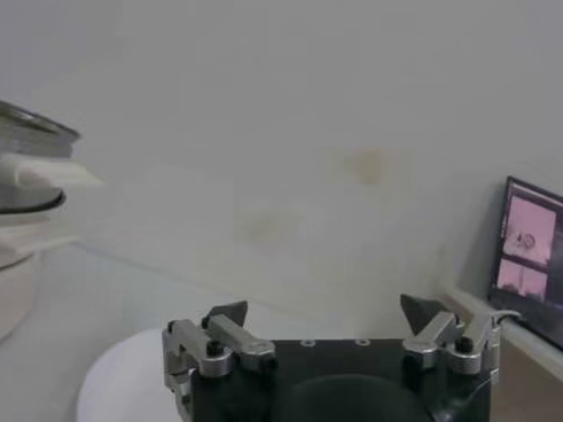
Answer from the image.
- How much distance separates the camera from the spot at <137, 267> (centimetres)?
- 68.9 centimetres from the camera.
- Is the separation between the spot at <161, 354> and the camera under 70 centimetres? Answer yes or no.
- yes
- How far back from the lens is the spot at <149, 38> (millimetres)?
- Roughly 683 millimetres from the viewpoint.
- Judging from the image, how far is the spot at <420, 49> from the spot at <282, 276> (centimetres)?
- Just about 51.8 centimetres.
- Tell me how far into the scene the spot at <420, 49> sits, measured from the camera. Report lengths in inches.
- I'd say 28.6 inches.
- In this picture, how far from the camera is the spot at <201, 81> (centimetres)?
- Around 69.3 centimetres.
